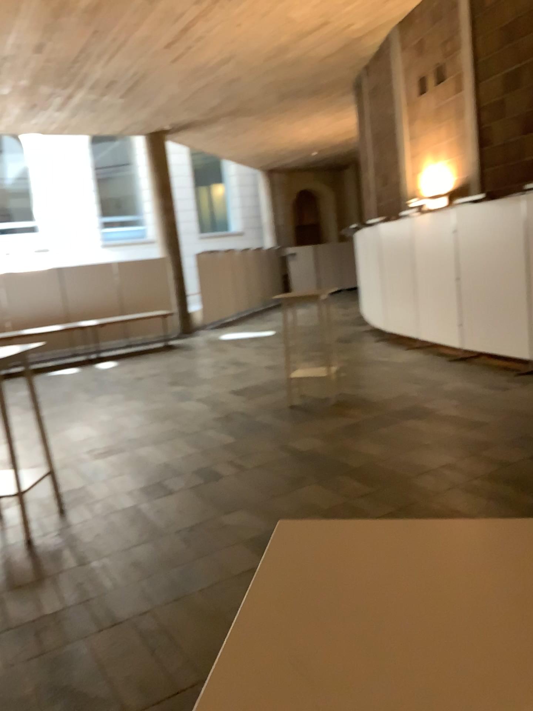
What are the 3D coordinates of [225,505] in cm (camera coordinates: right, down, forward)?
(-27, 104, 395)

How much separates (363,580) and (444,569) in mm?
98

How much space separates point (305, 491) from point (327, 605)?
134 inches

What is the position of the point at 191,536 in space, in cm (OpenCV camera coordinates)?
(-44, 112, 357)

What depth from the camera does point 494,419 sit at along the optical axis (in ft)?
16.0

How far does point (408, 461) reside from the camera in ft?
14.0

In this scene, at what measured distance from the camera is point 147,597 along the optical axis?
2.93 metres

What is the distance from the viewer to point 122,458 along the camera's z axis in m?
4.95

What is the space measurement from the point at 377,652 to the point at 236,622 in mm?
159

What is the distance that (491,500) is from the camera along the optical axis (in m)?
3.54

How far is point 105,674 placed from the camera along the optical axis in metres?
2.38

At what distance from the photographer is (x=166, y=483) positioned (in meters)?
4.39

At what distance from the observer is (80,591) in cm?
305

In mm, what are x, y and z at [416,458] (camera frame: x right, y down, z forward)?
(1090, 797, 4305)

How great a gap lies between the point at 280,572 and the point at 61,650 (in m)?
2.27

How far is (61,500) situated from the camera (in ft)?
13.9
